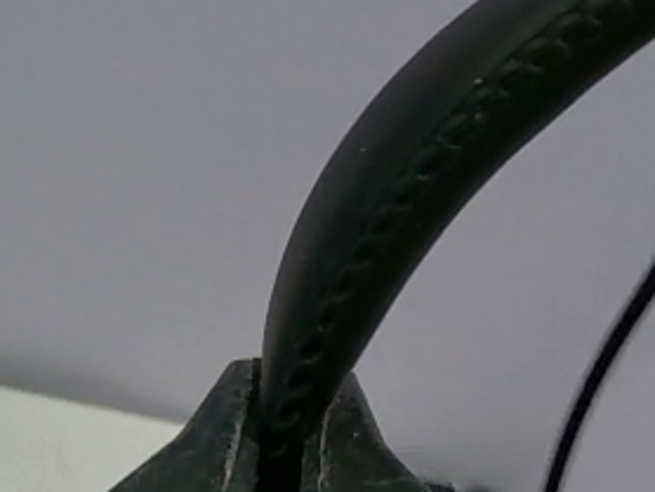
Between the surface at [203, 490] and the surface at [206, 304], the one that comes first in depth is the surface at [203, 490].
Comparing the headband arch @ [543, 34] with the surface at [470, 349], the nearer to the camera is the headband arch @ [543, 34].
The estimated distance from the surface at [206, 304] to the headband arch @ [543, 34] is 67 cm.
Of the surface at [22, 196] and the surface at [184, 330], the one nearer the lens is the surface at [22, 196].
